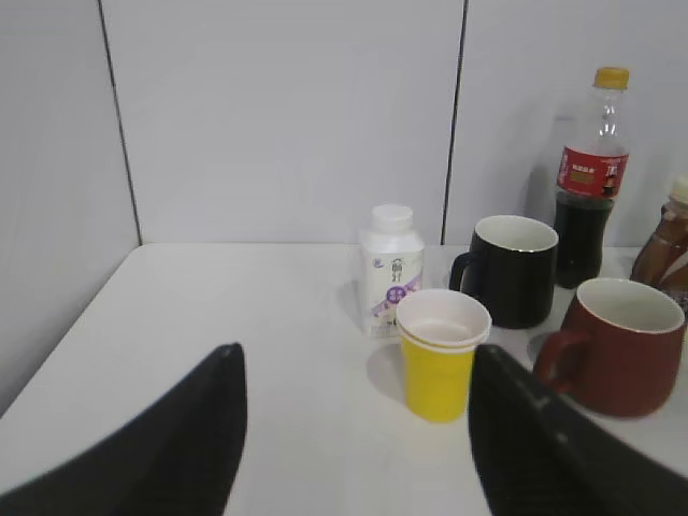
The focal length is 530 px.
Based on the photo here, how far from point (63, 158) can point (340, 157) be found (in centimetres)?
30.3

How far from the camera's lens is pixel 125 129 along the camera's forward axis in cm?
64.5

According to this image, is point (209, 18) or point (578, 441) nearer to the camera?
point (578, 441)

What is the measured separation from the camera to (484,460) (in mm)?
105

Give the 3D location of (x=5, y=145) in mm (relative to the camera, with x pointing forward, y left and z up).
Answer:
(452, 286, 80)

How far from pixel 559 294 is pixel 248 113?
0.416 m

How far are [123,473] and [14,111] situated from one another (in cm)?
48.9

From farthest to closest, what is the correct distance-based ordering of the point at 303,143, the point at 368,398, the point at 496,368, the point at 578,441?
1. the point at 303,143
2. the point at 368,398
3. the point at 496,368
4. the point at 578,441

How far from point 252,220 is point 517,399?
0.623m

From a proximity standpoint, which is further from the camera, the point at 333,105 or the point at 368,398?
the point at 333,105

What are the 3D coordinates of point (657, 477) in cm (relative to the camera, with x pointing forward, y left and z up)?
(6.9, -4.0, -3.1)

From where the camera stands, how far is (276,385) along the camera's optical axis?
1.485 feet

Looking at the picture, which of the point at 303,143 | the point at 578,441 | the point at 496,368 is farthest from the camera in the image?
the point at 303,143

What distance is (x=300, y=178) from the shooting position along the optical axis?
2.194 feet

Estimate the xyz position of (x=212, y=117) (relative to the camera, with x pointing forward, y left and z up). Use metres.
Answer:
(0.638, 0.159, 0.147)

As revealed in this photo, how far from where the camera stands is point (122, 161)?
25.63 inches

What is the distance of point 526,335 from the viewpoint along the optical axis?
20.62 inches

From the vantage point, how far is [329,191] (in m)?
0.676

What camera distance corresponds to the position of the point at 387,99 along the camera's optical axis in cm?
62.6

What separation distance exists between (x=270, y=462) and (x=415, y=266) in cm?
21.1

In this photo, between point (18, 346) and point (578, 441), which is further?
point (18, 346)

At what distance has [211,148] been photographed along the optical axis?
654 mm

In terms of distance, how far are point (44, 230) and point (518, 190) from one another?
53.6cm
